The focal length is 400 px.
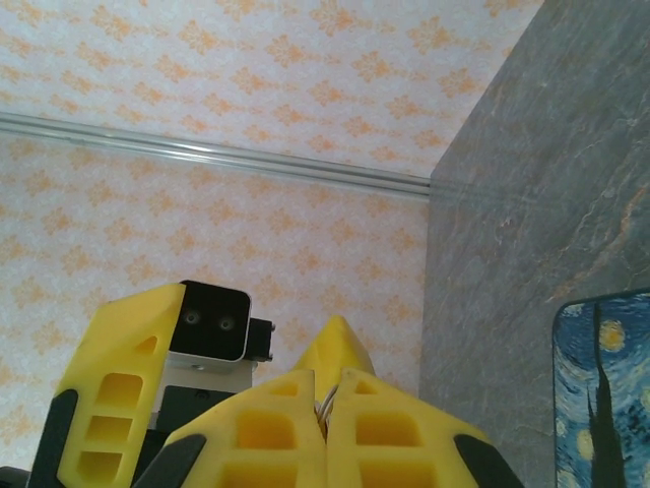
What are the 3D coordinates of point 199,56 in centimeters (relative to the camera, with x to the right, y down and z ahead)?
(-19.3, -27.4, 58.7)

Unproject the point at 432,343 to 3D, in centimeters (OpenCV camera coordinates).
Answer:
(15.8, 15.7, 60.6)

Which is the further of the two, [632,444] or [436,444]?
[632,444]

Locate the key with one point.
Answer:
[326,403]

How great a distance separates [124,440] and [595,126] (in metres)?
0.35

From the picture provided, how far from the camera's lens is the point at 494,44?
0.49 meters

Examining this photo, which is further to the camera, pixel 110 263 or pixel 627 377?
pixel 110 263

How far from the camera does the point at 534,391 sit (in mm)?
328

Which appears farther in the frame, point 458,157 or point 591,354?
point 458,157

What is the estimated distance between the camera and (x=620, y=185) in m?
0.27

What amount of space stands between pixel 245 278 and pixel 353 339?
0.65 meters

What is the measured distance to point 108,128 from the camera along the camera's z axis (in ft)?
2.63

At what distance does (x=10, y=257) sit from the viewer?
28.93 inches

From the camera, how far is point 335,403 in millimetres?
74

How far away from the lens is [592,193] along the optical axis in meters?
0.29

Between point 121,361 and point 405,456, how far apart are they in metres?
0.09

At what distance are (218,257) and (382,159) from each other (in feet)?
1.22

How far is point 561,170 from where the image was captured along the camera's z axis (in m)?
0.34
